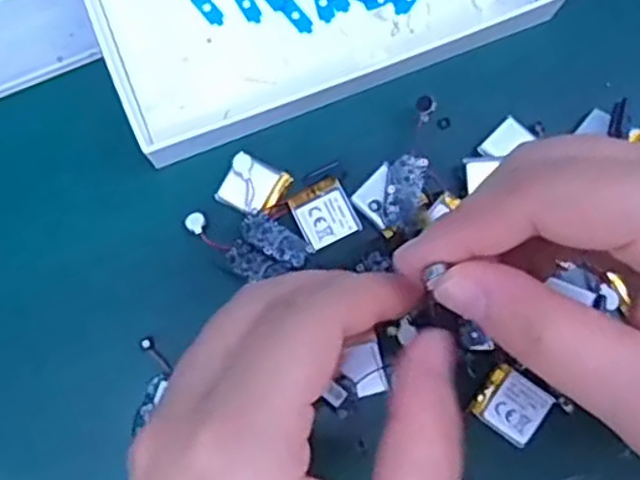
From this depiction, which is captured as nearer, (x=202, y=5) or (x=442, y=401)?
(x=442, y=401)

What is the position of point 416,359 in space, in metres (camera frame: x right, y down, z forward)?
(0.025, 0.030, 0.198)

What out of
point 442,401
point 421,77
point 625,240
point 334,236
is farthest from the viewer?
point 421,77

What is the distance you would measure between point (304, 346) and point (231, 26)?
0.167 meters

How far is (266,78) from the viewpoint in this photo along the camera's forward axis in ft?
0.968

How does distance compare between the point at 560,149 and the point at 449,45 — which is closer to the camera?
the point at 560,149

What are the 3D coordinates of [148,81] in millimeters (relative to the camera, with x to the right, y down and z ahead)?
(-69, -64, 294)

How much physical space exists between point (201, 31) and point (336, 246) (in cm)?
10.4

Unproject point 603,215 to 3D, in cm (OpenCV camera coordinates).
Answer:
(6.5, -0.6, 17.1)

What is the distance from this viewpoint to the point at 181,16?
0.975 ft

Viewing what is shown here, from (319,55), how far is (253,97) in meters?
0.032

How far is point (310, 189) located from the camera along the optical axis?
0.287 metres

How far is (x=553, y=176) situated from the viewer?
0.179m

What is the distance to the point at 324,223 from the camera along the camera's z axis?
28.3 centimetres

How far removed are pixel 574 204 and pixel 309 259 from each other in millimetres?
126

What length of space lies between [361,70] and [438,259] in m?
0.132

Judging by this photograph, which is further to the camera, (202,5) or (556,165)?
(202,5)

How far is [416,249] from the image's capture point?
0.635 ft

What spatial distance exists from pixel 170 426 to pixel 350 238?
0.409ft

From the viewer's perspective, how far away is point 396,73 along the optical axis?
0.301m

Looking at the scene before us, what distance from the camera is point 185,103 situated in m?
0.294

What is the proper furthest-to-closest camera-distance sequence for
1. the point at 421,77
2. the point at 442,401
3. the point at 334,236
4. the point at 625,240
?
the point at 421,77 > the point at 334,236 > the point at 442,401 > the point at 625,240

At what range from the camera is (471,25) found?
0.983 feet
